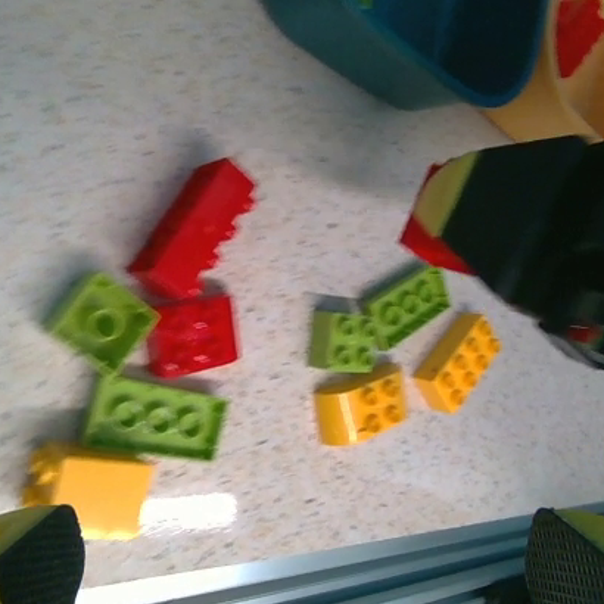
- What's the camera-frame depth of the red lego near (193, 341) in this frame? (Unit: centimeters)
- That's 25.8 centimeters.
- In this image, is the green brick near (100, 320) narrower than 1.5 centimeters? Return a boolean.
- False
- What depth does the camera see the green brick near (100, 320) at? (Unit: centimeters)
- That's 23.4 centimeters.
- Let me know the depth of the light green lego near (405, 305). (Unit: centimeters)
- I'd estimate 35.4 centimeters.
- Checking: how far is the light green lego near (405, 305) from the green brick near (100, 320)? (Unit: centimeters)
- 19.0 centimeters or so.
